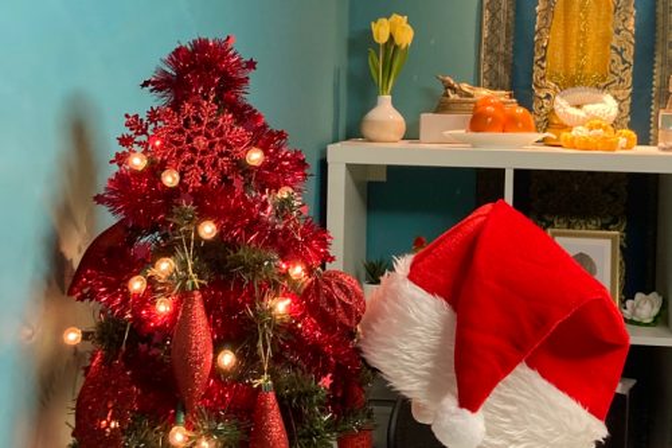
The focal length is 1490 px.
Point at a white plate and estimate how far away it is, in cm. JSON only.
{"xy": [496, 139], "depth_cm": 283.4}
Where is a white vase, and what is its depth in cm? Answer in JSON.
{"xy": [383, 123], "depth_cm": 307.9}
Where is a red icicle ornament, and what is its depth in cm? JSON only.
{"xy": [191, 350], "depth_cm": 151.4}
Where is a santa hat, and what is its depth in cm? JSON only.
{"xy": [497, 338], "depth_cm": 169.5}
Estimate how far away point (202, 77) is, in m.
1.61
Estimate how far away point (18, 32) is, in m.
1.55
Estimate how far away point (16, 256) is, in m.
1.57
